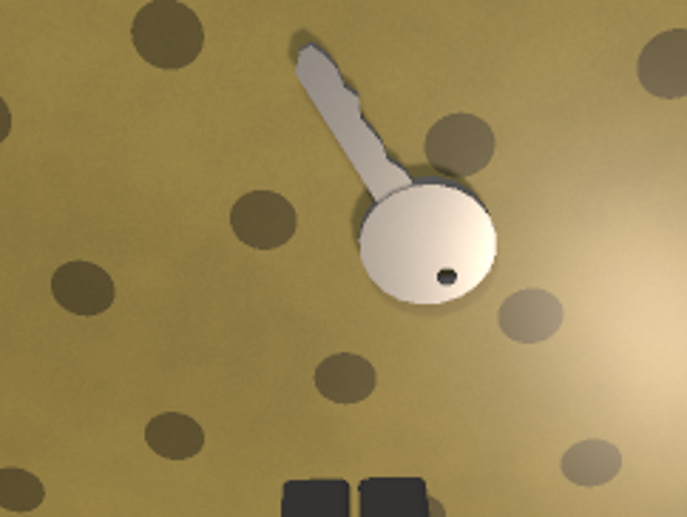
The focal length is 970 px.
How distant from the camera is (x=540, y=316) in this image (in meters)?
0.198

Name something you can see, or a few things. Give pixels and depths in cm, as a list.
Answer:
- key (404, 205): 18.2 cm

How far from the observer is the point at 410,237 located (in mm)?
185

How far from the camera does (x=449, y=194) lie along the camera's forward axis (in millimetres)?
181

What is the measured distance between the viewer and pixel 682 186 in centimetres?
18.3

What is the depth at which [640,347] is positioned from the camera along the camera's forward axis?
7.93 inches

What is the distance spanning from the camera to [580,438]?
0.700ft
